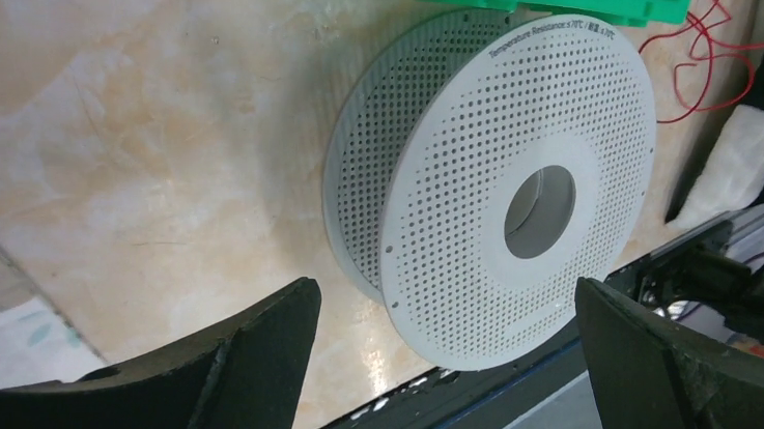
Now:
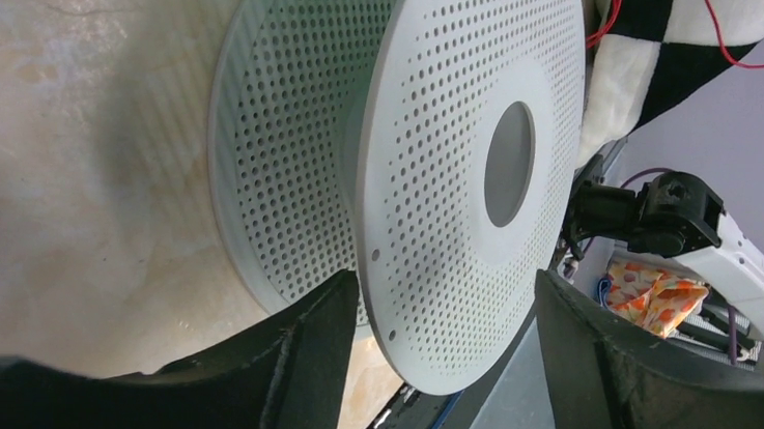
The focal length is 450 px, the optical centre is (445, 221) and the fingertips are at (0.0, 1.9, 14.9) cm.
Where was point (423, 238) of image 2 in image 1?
[432, 248]
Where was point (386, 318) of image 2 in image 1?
[391, 292]
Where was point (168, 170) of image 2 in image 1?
[300, 168]
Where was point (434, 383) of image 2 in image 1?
[434, 356]
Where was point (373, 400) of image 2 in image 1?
[413, 364]
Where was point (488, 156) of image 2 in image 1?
[512, 203]
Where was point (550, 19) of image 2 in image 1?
[606, 103]
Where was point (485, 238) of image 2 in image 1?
[500, 263]
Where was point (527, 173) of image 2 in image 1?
[564, 222]
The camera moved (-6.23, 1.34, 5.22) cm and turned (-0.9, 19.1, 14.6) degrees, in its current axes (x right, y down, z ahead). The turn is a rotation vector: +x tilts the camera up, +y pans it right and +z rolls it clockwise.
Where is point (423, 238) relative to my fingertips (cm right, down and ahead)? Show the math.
Same point in image 1: (432, 248)
Lens distortion: small
Without the rotation = (432, 248) rotated by (0.9, -19.1, -14.6) degrees = (283, 265)
Disparity in x = 283 − 423 = -140 px
Pixels from centre = 283 − 445 = -162 px
Depth = (focal length × move right − pixels from centre × move ahead) ÷ disparity = (450 × (-6.23) − (-162) × 5.22) ÷ (-140) = (-2803.5 − (-845.64)) ÷ (-140) = -1957.86 ÷ (-140) = 14.0 cm
Right of the camera = (x − centre x) × depth ÷ focal length = (423 − 445) × 14.0 ÷ 450 = -0.7 cm
Down from the camera = (y − centre y) × depth ÷ focal length = (238 − 221) × 14.0 ÷ 450 = 0.5 cm
From the fingertips = (right, down, depth) − fingertips = (-0.7, 0.5, 14.0) − (0.0, 1.9, 14.9) = (-0.7, -1.4, -0.9) cm
Would the fingertips close on that exact spot? maybe
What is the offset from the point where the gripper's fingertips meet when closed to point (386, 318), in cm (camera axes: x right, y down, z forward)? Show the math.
Same point in image 1: (391, 292)
Lens distortion: small
Without the rotation = (391, 292) rotated by (0.9, -19.1, -14.6) degrees = (250, 324)
Disparity in x = 250 − 386 = -136 px
Pixels from centre = 250 − 445 = -195 px
Depth = (focal length × move right − pixels from centre × move ahead) ÷ disparity = (450 × (-6.23) − (-195) × 5.22) ÷ (-136) = (-2803.5 − (-1017.9)) ÷ (-136) = -1785.6 ÷ (-136) = 13.1 cm
Right of the camera = (x − centre x) × depth ÷ focal length = (386 − 445) × 13.1 ÷ 450 = -1.7 cm
Down from the camera = (y − centre y) × depth ÷ focal length = (318 − 221) × 13.1 ÷ 450 = 2.8 cm
From the fingertips = (right, down, depth) − fingertips = (-1.7, 2.8, 13.1) − (0.0, 1.9, 14.9) = (-1.7, 0.9, -1.8) cm
Would the fingertips close on that exact spot? yes
